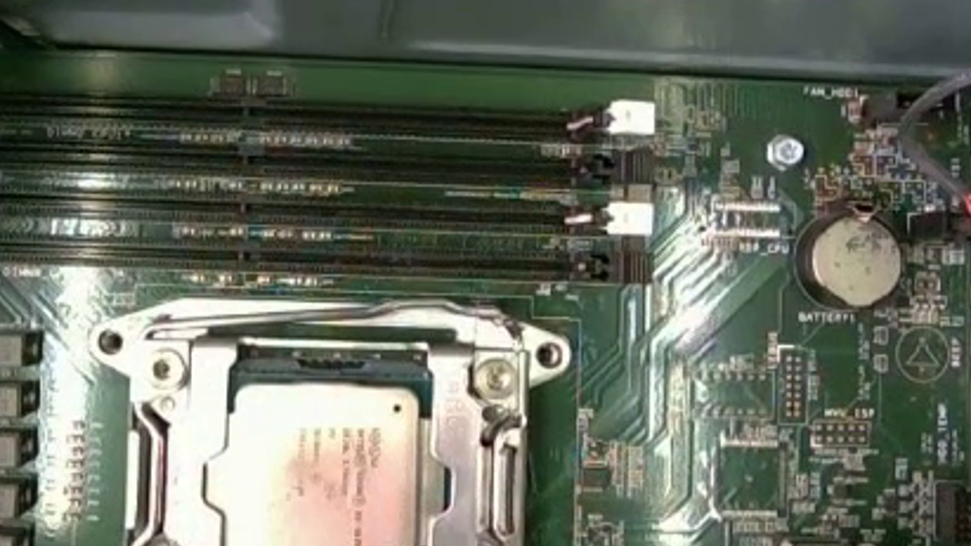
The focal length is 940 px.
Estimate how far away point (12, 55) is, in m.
0.201
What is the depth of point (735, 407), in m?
0.205
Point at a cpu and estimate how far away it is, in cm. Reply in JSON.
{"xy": [329, 488], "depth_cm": 19.3}
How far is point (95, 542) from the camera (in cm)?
19.8
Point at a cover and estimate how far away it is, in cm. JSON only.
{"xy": [334, 343], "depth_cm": 19.6}
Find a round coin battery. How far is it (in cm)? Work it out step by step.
Position in the image: (854, 261)
Edge pixels: (797, 260), (903, 260)
Span in the image = 903 - 797 = 106 px
Physical span ≈ 2.3 cm
Distance from the camera = focal length · physical span / span in the image = 940 · 2.3 / 106 = 20.4 cm
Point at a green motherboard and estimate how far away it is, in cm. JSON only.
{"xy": [761, 436], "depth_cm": 20.5}
